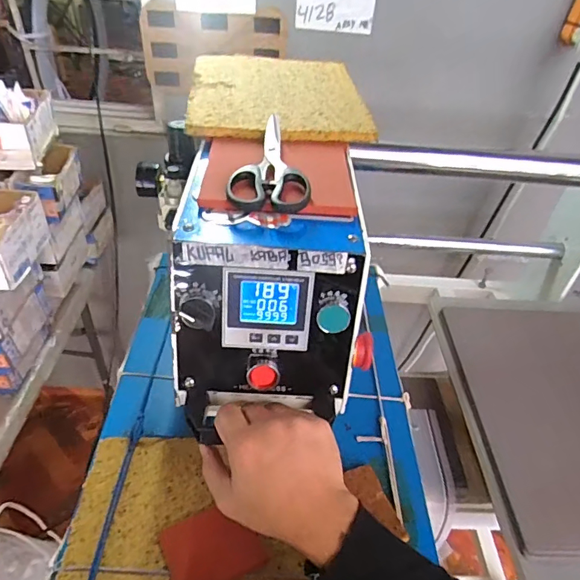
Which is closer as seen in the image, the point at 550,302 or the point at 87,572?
the point at 87,572

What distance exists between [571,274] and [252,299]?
3.019 feet

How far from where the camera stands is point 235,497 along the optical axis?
13.48 inches

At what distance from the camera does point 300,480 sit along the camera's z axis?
0.338 m

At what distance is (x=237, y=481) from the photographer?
0.342 metres

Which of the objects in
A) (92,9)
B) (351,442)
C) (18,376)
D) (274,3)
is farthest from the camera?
(92,9)

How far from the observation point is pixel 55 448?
1591 millimetres

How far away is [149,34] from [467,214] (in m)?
0.894

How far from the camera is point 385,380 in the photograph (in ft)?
2.230

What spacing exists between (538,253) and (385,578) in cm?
88.4

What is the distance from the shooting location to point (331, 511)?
337mm

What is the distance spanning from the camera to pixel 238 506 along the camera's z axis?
34.3 cm

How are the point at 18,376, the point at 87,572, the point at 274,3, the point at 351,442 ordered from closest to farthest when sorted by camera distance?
the point at 87,572
the point at 351,442
the point at 18,376
the point at 274,3

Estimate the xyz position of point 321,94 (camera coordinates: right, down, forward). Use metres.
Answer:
(0.040, -0.238, 0.576)

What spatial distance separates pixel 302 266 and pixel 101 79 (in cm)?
153.6

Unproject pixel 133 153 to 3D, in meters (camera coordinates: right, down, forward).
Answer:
(-0.365, -0.316, 1.103)

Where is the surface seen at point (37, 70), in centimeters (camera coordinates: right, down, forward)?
(-62.1, -53.9, 118.0)

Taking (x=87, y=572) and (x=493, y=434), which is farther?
(x=493, y=434)

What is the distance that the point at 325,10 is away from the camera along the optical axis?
944 mm

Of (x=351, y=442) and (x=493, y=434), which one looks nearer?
(x=351, y=442)

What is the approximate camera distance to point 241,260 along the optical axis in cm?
35.9

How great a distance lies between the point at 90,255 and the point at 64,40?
82.5 cm

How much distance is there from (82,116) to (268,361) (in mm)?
985
